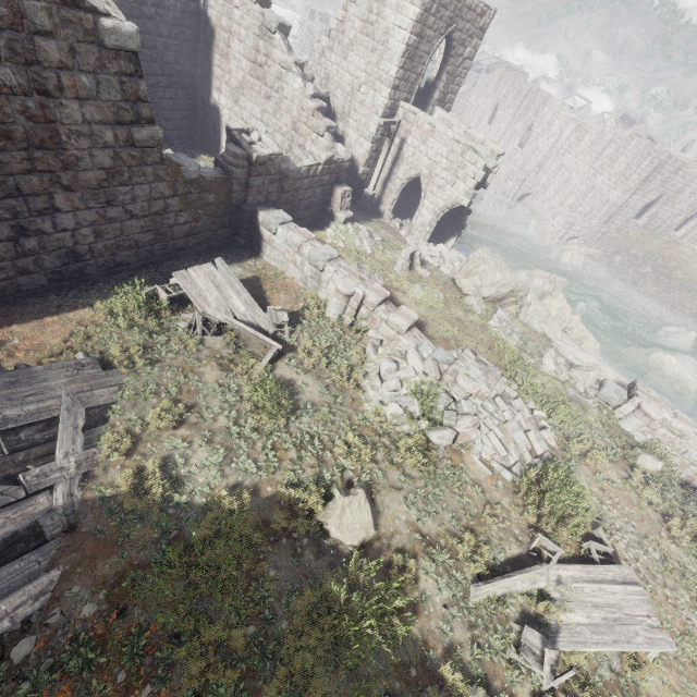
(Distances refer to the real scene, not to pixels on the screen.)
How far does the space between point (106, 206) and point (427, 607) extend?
11526 mm

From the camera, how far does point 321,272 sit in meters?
11.7

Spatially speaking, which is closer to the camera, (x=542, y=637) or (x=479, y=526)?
(x=542, y=637)

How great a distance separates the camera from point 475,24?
17.4 meters

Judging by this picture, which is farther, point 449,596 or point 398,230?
point 398,230

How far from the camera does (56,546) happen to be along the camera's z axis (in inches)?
216

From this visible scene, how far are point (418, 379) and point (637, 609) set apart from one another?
20.7 feet

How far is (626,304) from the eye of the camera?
28812mm

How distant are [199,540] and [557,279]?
93.1 feet

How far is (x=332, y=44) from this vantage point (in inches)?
712

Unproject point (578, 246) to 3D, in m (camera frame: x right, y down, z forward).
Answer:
(22.04, -9.74, 33.34)

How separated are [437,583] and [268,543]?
10.9 feet

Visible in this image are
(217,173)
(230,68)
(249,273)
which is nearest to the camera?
(217,173)

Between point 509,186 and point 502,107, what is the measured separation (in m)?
14.5

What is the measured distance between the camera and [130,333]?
8867 mm

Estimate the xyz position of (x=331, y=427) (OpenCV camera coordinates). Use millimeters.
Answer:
(-411, 1922, 8484)

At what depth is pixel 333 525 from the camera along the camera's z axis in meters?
6.68

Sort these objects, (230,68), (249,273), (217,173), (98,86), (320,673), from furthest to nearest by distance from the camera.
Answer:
(230,68) > (249,273) > (217,173) > (98,86) > (320,673)

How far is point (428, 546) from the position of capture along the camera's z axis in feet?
23.4

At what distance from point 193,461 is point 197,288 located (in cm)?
500

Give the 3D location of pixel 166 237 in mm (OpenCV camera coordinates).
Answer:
(-5656, -3427, 10805)

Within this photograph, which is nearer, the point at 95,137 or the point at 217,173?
the point at 95,137

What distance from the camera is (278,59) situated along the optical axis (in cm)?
1460
